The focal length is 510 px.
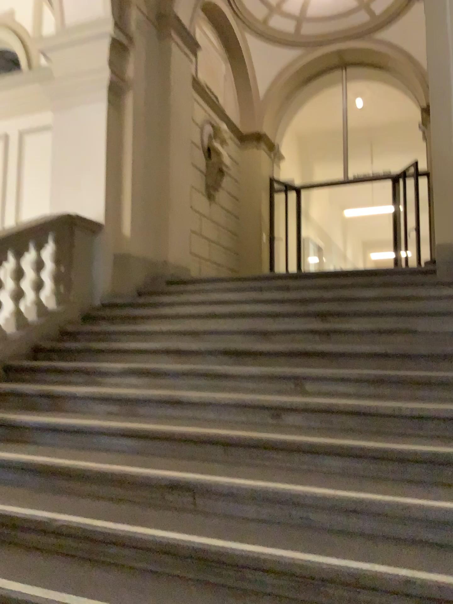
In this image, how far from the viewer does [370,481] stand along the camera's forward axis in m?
2.18

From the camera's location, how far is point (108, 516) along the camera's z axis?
84.8 inches

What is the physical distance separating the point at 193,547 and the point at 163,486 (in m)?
0.52

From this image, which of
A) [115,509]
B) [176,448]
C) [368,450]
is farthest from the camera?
[176,448]

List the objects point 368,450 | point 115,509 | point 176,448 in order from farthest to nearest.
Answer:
point 176,448 → point 368,450 → point 115,509

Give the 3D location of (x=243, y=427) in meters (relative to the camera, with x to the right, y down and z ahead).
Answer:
(0.08, 0.68, 2.74)

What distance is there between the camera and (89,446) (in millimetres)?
2760

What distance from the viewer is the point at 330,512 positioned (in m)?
2.05

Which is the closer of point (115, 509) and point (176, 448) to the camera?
point (115, 509)

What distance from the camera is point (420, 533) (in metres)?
1.88

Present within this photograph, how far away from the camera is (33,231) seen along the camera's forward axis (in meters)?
4.42

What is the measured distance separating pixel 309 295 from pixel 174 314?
3.95 ft

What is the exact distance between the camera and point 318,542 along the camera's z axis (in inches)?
73.8

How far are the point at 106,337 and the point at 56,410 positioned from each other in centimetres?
114

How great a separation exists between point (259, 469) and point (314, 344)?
133cm

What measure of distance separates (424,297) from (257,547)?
264 centimetres

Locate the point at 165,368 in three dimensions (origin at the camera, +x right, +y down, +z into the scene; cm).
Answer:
(-44, 48, 357)

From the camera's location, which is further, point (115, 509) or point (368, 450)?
point (368, 450)

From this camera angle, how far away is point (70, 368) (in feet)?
12.1

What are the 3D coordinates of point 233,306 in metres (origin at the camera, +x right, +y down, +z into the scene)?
(0.05, 0.06, 4.42)

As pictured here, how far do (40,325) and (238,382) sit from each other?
6.85ft

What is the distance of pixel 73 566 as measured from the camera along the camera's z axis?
200 centimetres
